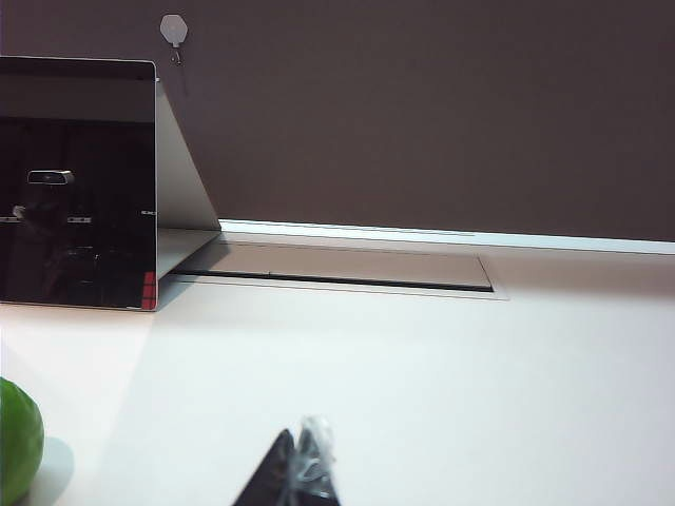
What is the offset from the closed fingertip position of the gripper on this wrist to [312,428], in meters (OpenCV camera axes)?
(-0.013, 0.086, 0.238)

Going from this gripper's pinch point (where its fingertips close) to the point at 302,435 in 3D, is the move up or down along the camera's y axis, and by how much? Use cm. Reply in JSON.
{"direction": "down", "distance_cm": 8.9}

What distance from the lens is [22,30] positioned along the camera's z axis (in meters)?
0.56

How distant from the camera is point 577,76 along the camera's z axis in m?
0.55

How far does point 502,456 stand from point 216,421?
195 millimetres

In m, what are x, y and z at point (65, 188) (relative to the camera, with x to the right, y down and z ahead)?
(-0.264, -0.060, 0.458)

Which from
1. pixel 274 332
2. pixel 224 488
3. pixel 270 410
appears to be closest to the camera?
pixel 224 488

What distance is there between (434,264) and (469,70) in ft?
0.76

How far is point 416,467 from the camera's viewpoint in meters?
0.31

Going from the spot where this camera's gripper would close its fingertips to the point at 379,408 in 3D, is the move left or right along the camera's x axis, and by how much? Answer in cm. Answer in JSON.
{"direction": "right", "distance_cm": 3.5}

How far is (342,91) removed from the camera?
1.883 feet

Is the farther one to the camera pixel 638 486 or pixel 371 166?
pixel 371 166

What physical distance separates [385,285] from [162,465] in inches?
11.94

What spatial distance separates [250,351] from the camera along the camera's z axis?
0.41m

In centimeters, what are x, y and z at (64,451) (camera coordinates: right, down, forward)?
(-17.8, 12.8, 30.7)

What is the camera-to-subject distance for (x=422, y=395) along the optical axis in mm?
369

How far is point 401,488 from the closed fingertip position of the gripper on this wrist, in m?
0.23

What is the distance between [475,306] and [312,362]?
0.20m

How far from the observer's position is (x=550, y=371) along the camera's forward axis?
40.5cm

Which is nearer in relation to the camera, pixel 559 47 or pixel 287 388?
pixel 287 388

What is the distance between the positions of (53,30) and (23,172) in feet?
0.70

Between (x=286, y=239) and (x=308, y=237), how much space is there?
1.23 inches

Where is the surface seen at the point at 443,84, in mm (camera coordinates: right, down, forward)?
(117, -196, 565)

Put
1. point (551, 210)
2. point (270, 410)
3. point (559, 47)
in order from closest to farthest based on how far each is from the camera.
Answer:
point (270, 410) < point (559, 47) < point (551, 210)

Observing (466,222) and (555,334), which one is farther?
(466,222)

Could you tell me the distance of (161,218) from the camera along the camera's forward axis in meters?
0.63

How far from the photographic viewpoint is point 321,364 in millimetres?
401
